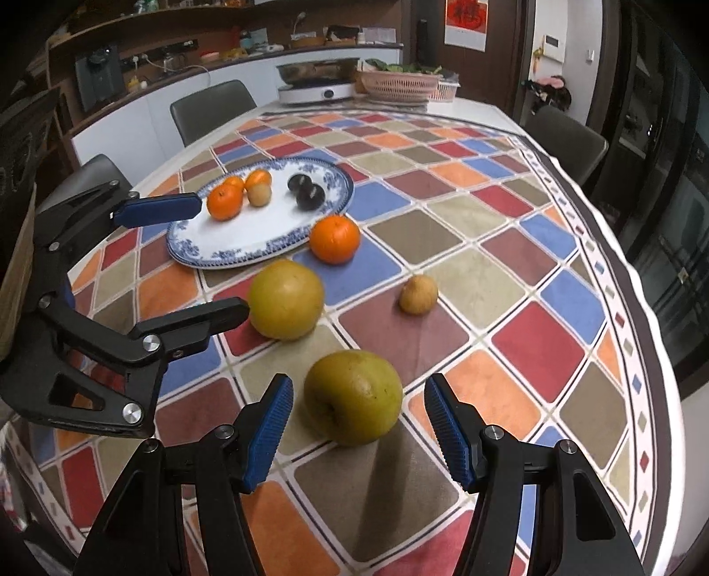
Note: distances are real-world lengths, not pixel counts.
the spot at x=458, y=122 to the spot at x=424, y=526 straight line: 73.4 cm.
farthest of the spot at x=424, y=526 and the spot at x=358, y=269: The spot at x=358, y=269.
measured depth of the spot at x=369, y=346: 17.5 cm.
